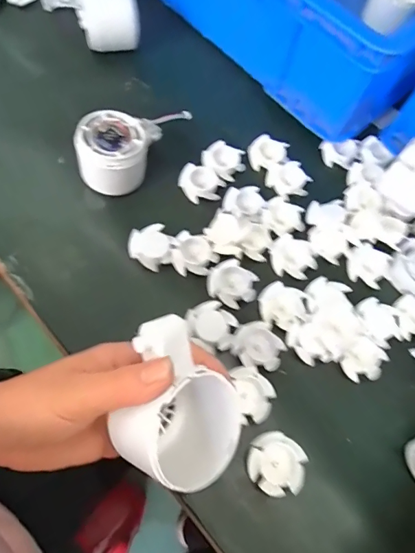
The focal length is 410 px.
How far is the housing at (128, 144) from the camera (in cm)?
38.5
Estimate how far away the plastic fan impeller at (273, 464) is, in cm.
30.2
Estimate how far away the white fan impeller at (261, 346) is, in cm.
33.4
